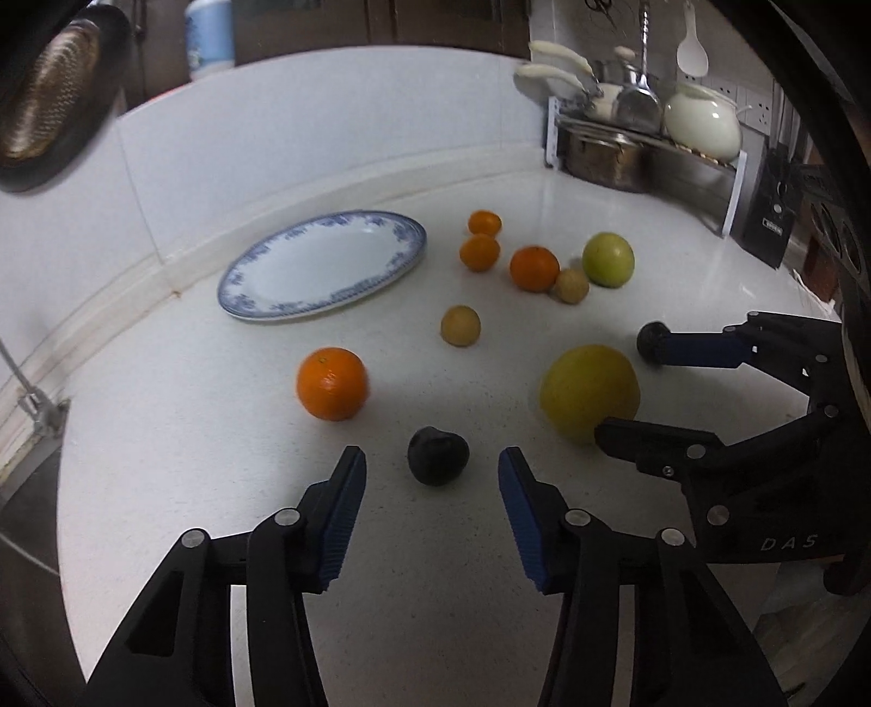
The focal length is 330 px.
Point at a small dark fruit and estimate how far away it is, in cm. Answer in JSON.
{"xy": [436, 455], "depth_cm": 14.0}
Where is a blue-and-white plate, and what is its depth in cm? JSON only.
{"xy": [321, 264], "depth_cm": 31.0}
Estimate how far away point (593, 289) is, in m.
0.260
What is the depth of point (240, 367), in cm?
21.8
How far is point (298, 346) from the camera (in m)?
0.230
